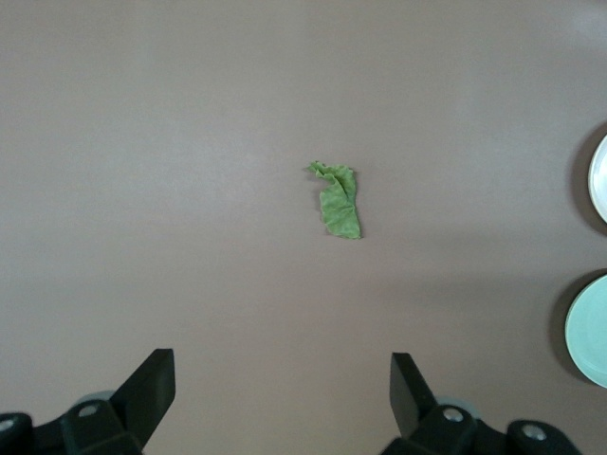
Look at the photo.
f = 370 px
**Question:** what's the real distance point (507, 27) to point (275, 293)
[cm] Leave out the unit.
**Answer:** 55

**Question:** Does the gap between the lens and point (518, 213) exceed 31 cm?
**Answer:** yes

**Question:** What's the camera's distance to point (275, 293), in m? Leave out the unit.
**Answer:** 0.61

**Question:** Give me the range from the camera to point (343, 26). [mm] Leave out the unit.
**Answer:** 571

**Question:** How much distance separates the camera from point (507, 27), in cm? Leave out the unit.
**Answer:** 56

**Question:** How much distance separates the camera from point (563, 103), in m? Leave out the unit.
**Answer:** 0.56

